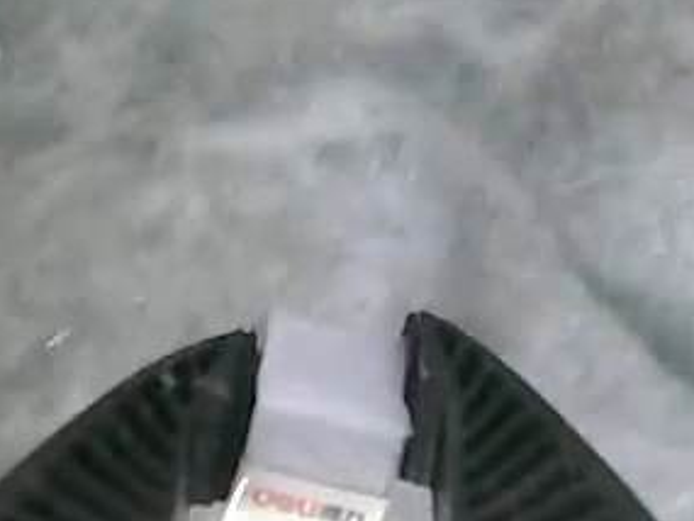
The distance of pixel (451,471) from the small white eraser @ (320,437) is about 0.019 m.
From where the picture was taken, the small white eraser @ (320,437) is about 0.123 m away.
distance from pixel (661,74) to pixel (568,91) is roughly 0.013 m
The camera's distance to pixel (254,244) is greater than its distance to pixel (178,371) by 0.052 m.
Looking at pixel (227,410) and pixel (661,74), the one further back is pixel (661,74).
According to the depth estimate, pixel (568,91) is 0.158 m from the camera.
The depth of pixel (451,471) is 0.110 m.
